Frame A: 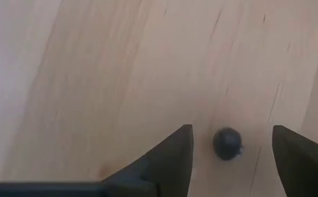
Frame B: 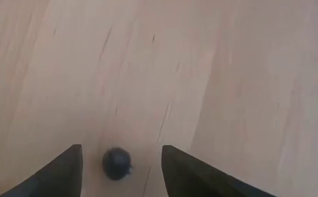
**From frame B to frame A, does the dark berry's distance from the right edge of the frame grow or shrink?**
shrink

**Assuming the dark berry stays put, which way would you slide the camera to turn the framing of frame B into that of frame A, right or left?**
left

